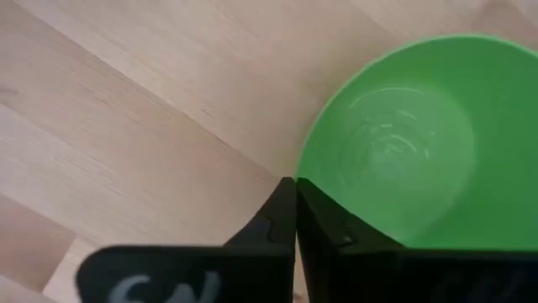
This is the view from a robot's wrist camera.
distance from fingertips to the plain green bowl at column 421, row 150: 8.3 cm
